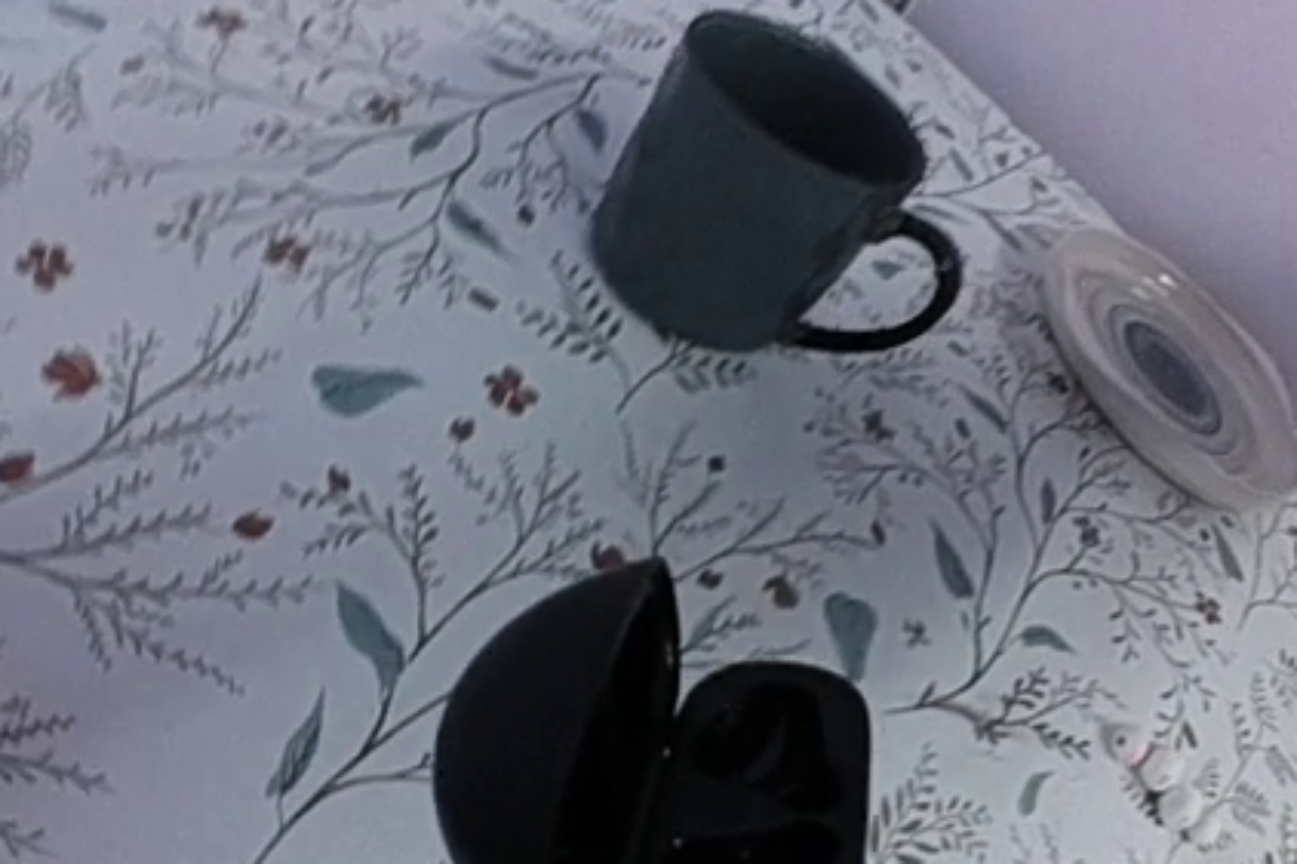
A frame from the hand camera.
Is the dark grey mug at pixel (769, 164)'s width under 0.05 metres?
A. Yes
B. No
B.
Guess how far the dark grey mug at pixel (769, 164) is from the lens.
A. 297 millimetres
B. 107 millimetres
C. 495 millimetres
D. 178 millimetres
A.
